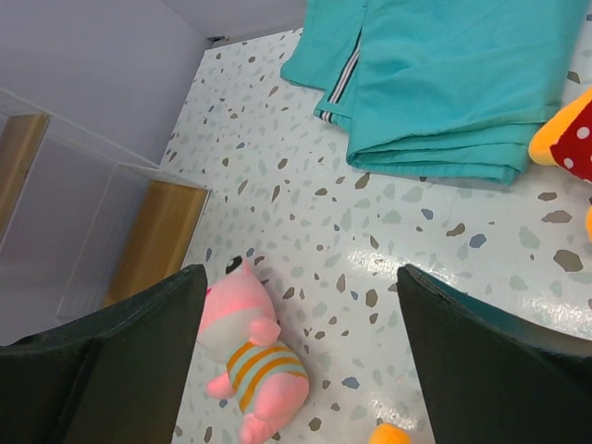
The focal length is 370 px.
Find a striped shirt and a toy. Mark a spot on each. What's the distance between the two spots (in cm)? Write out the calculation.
Striped shirt: at (252, 364), depth ≈ 36.8 cm
Toy: at (265, 376), depth ≈ 35.3 cm
Gap in the image plane ≈ 1.7 cm
Depth gap = 36.8 - 35.3 = 1.5 cm
Straight-line distance = √(gap in the image plane² + depth gap²) = √(1.7² + 1.5²) = 2.3 cm
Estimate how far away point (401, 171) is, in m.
0.394
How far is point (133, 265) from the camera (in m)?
0.663
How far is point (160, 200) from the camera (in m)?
0.674
